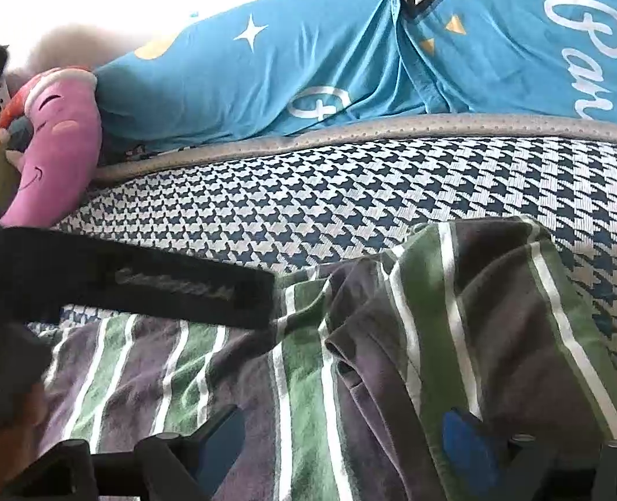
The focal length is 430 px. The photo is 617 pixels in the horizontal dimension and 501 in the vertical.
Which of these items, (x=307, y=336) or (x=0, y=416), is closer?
(x=0, y=416)

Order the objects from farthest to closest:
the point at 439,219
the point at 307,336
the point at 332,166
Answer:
the point at 332,166
the point at 439,219
the point at 307,336

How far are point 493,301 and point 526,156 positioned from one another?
0.626 feet

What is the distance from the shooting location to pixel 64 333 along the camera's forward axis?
0.313 metres

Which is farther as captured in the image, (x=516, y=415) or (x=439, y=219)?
(x=439, y=219)

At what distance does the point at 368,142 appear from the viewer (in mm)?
421

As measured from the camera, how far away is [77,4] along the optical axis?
63.6 cm

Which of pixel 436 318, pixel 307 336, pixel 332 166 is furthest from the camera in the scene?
pixel 332 166

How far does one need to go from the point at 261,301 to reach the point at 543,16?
0.369 m

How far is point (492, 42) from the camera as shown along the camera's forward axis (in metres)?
0.345

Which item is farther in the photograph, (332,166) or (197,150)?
(197,150)

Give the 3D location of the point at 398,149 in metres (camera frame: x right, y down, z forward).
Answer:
(0.079, -0.092, 0.382)

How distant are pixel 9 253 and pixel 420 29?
1.292 ft

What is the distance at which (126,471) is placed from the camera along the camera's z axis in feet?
0.250

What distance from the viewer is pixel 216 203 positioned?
0.414 metres

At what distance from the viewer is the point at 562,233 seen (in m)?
0.238

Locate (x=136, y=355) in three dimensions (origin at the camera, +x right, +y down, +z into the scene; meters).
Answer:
(-0.116, 0.067, 0.272)

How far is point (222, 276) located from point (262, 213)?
24.9cm

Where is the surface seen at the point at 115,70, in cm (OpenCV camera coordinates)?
(-30.1, -29.0, 59.3)

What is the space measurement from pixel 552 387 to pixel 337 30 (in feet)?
1.311

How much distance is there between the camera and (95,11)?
632 mm

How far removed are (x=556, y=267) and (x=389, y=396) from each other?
10.3 cm

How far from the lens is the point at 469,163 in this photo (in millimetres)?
329
